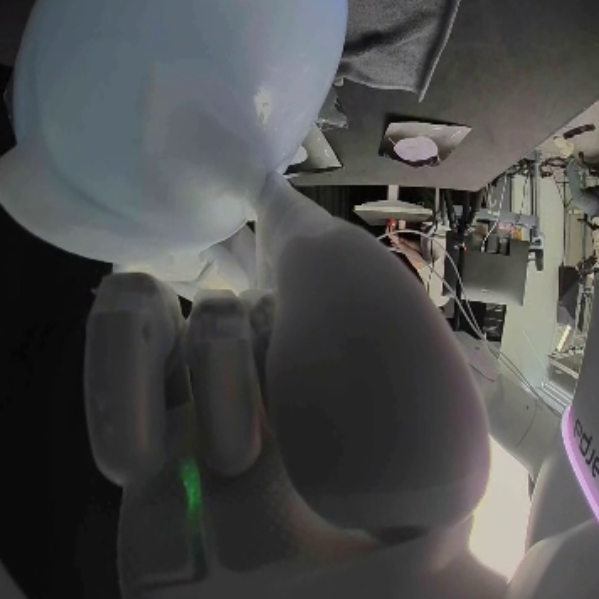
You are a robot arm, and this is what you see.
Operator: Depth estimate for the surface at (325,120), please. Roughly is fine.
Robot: 30 centimetres
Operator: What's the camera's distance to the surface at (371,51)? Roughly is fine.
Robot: 15 centimetres
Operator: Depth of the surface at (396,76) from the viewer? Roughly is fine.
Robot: 18 centimetres
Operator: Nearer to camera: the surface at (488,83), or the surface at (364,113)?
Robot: The surface at (488,83)
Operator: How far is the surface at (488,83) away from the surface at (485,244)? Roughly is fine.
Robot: 134 centimetres
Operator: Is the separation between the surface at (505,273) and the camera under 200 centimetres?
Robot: Yes
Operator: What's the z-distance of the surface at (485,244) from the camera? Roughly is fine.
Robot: 109 centimetres
